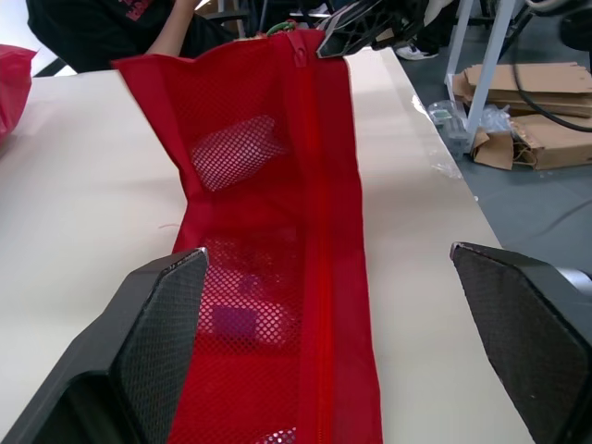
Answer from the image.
> Using depth, how far is the surface at (54, 382) from the zip seen at (323, 230)?
(a) 56.2 cm
(b) 115.6 cm
(c) 27.3 cm
(d) 13.3 cm
c
> How far does the surface at (417, 398) sit from the surface at (515, 275)?
(a) 35.4 cm
(b) 10.7 cm
(c) 64.5 cm
(d) 19.5 cm
d
> What is the true 3D distance from the surface at (528, 337) to the surface at (474, 149)?
(a) 49.8 cm
(b) 87.9 cm
(c) 155.2 cm
(d) 274.1 cm
c
